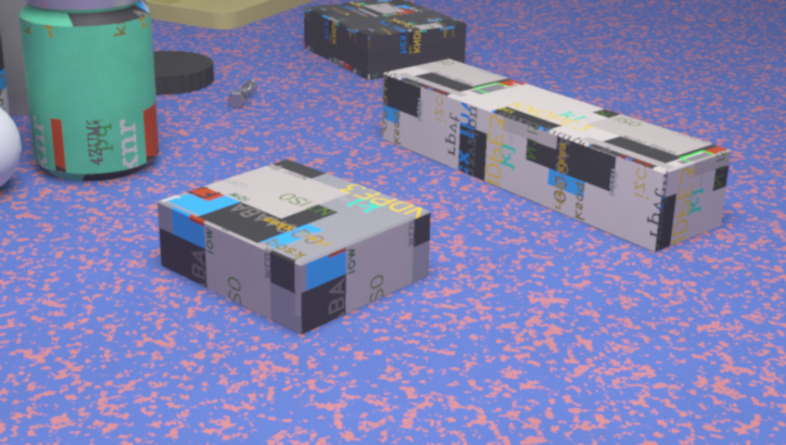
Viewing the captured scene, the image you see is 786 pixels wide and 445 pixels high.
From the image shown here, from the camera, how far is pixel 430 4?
92.6 centimetres

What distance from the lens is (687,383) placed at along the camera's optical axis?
0.403 m

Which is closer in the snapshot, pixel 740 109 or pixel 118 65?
pixel 118 65

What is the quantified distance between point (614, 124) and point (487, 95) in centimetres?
6.9

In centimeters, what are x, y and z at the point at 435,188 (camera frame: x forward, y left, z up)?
(56.4, -2.0, 1.6)

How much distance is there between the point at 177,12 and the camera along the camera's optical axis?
2.788 feet

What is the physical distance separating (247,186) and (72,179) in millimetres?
124

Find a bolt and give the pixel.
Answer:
[241, 95]

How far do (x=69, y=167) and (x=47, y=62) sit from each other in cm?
5.0

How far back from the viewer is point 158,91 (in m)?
0.691

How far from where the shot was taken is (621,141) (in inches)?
20.47

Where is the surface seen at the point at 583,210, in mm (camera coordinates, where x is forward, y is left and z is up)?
(526, -85, 5)

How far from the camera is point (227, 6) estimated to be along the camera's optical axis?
890 mm

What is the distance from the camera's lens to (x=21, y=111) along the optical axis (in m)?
0.651

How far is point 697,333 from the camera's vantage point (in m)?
0.436

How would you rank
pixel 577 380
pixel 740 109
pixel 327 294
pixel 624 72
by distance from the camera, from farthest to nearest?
pixel 624 72, pixel 740 109, pixel 327 294, pixel 577 380

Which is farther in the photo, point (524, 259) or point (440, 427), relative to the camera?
point (524, 259)

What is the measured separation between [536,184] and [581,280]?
0.082 meters
